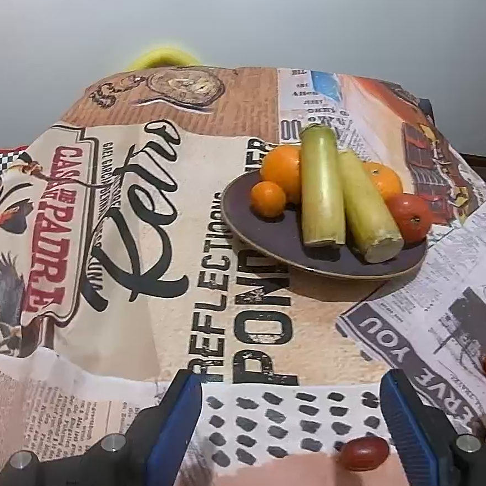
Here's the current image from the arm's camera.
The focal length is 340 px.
- With col = int(2 * x / width), which index would the red tomato at (413, 214) get, column 1 or column 0?
= column 1
- If a strip of tape covers one side edge of the picture far enough to hide the red tomato at (413, 214) but not the small orange mandarin at (268, 199), which edge is it on: left or right?
= right
